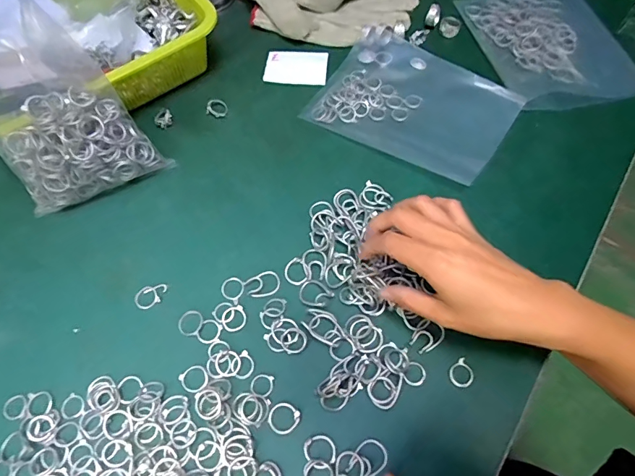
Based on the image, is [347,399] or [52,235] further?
[52,235]

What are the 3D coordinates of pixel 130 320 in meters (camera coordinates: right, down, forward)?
(-0.164, 0.072, 0.378)

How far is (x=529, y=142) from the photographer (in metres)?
0.441

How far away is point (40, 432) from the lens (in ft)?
1.101

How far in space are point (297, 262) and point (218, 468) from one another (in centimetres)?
17.3

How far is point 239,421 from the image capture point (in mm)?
330

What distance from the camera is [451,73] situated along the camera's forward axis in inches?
19.32

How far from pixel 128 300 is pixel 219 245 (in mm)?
94

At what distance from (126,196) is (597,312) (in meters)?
0.424

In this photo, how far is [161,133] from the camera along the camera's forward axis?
1.547 feet

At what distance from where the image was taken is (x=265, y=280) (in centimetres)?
38.5

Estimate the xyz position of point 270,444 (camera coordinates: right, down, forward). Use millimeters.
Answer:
(-36, 156, 325)

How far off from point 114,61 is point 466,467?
505 millimetres

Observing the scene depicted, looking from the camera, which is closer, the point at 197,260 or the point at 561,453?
the point at 197,260

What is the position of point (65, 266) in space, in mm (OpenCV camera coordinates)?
(-240, 27, 410)

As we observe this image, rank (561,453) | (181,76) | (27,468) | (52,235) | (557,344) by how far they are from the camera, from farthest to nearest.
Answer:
1. (561,453)
2. (181,76)
3. (52,235)
4. (27,468)
5. (557,344)

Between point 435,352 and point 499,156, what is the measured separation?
0.216 metres

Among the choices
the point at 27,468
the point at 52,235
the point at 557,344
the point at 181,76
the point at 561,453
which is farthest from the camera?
the point at 561,453

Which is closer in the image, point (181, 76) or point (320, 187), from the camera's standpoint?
point (320, 187)

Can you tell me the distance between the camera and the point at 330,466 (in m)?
0.315

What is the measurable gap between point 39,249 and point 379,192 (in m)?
0.335

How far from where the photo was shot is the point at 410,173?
426mm

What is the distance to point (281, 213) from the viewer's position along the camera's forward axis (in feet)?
1.385
